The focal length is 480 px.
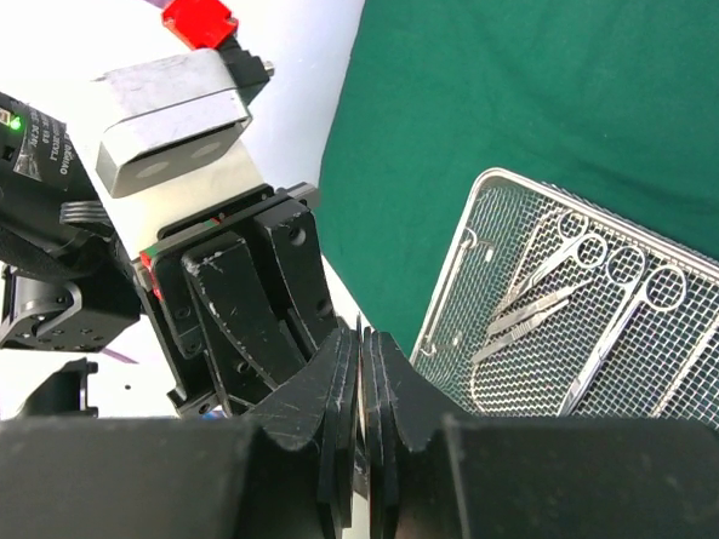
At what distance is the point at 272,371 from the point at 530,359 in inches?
11.92

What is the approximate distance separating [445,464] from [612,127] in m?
0.392

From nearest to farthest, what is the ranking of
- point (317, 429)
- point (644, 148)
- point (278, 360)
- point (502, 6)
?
point (317, 429) < point (278, 360) < point (644, 148) < point (502, 6)

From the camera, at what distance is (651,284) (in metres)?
0.330

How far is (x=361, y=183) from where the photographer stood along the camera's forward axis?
2.250 ft

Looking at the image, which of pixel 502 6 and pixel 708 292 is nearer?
pixel 708 292

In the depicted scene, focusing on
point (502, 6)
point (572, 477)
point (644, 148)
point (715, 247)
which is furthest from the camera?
point (502, 6)

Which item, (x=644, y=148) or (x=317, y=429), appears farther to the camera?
(x=644, y=148)

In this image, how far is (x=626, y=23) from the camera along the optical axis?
351mm

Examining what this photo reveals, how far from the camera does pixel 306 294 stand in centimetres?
18.4

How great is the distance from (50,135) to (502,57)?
400 mm

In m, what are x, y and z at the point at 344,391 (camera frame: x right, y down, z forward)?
(-0.003, 0.024, 0.095)

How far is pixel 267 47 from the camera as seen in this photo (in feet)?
2.252

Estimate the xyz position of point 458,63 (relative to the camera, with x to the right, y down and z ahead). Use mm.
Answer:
(107, -221, 511)

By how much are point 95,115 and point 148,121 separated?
0.017 metres

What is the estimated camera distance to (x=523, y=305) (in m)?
0.423

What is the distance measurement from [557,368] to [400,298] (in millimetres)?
234

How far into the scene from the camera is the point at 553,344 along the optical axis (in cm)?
39.7

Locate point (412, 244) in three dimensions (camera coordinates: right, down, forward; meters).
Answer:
(0.064, -0.031, 0.575)

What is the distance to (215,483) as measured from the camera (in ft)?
0.099

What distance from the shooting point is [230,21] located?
5.71 inches

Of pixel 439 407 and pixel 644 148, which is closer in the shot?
pixel 439 407

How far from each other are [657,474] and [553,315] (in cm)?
39.4
